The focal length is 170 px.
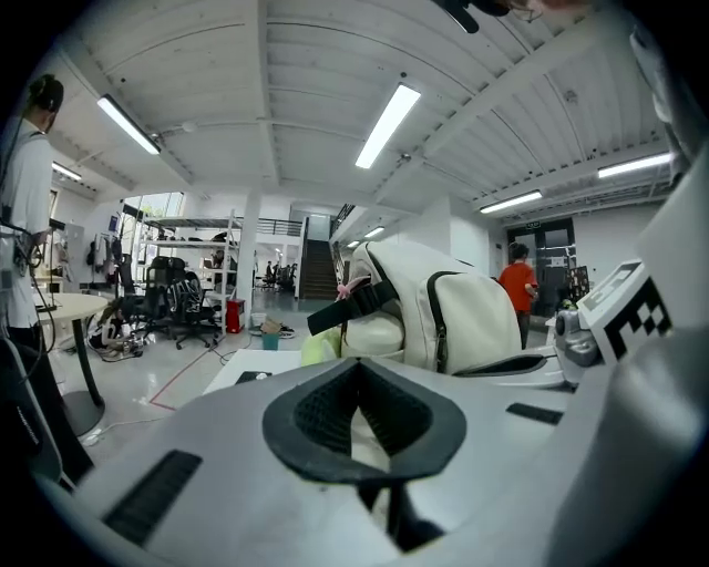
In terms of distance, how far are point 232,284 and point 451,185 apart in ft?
14.61

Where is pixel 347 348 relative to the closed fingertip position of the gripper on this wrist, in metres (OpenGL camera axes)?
(-0.017, -0.021, -0.062)

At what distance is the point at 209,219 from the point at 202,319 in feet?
5.04

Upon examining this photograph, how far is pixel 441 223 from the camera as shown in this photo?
3106 mm

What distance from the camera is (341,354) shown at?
0.18 meters

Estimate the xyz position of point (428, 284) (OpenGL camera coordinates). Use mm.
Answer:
(85, -6, -187)

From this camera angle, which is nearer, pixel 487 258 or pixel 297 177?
pixel 297 177

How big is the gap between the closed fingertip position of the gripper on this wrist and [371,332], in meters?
0.06

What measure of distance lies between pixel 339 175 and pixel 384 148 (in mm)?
1047

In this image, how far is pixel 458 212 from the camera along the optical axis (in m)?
2.98

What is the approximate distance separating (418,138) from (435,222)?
186.8 cm

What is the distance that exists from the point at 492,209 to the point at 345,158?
2.79m

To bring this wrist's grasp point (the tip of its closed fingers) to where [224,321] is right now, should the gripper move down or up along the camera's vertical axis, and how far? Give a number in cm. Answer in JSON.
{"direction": "down", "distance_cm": 61.4}

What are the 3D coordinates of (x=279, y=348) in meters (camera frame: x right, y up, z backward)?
(-1.012, -0.927, -2.025)

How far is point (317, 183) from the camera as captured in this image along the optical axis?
3.00m

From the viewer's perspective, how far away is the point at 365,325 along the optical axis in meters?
0.17

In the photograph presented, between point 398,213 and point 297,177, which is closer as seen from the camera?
point 297,177

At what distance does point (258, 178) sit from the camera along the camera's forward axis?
261.4 centimetres

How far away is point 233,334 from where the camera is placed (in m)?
2.22

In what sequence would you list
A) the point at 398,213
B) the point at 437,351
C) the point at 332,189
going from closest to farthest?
1. the point at 437,351
2. the point at 332,189
3. the point at 398,213

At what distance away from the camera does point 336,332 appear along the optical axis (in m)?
0.19

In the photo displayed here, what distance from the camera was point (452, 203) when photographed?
2932 millimetres

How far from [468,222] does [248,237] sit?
4337mm

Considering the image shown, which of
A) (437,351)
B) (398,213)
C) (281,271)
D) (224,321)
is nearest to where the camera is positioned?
(437,351)

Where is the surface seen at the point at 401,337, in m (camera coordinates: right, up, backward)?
(0.048, -0.061, -0.165)

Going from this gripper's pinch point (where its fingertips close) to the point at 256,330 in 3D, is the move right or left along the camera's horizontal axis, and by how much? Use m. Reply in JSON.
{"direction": "left", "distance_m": 1.697}
